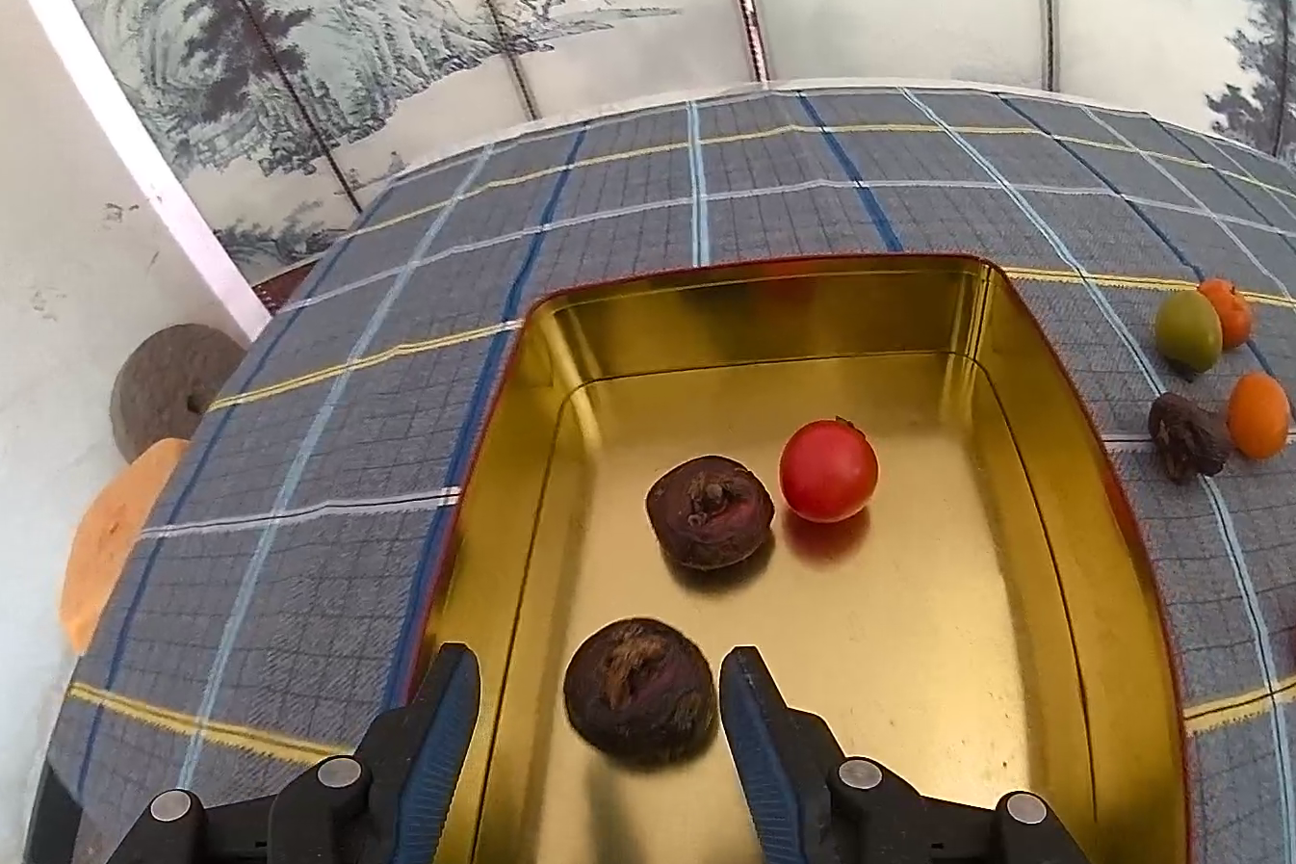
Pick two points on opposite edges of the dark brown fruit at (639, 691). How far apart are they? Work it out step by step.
Real span ≈ 3.9 cm
Edges: (639, 617), (639, 766)
Span in pixels = 766 - 617 = 149 px
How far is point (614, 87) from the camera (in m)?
0.856
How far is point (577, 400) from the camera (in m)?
0.237
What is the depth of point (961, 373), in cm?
19.6
